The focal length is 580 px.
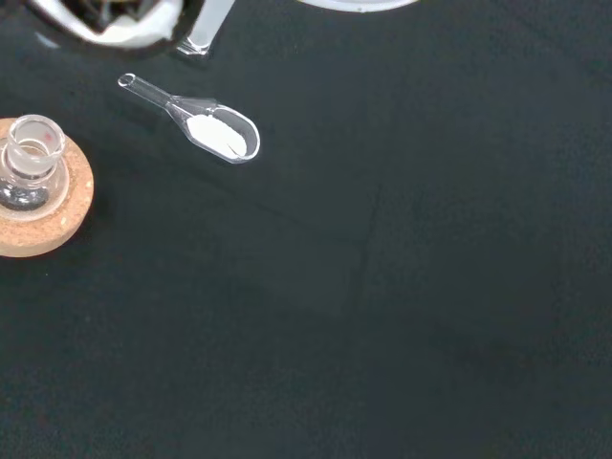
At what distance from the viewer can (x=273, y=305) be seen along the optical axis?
1.395 feet

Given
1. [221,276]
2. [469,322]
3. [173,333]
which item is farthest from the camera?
[469,322]

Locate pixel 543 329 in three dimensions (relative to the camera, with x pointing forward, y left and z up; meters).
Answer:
(0.550, -0.219, -0.093)

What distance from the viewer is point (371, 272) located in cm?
47.4

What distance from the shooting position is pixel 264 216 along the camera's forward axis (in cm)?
44.1

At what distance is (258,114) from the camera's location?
0.462m

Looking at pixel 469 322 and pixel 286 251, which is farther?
pixel 469 322

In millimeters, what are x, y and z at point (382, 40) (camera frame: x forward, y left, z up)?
(548, -69, 177)

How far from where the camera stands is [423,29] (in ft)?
1.897

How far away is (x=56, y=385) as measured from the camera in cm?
34.6

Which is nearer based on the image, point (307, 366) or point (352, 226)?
point (307, 366)

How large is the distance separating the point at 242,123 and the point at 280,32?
10.9cm

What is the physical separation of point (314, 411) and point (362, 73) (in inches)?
11.61

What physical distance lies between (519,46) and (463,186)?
206 millimetres

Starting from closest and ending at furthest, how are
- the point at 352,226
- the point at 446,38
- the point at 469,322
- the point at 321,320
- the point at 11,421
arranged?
1. the point at 11,421
2. the point at 321,320
3. the point at 352,226
4. the point at 469,322
5. the point at 446,38

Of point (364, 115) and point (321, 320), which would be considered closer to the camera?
point (321, 320)

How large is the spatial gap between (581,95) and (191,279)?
51.7cm

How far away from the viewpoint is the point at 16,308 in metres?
0.347

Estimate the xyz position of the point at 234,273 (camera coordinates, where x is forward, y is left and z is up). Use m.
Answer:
(0.418, 0.053, -0.031)

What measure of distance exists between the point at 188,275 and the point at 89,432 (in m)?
0.113

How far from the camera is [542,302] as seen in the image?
559 millimetres

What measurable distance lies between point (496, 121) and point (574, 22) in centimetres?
22.2

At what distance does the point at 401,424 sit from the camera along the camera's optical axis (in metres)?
0.451
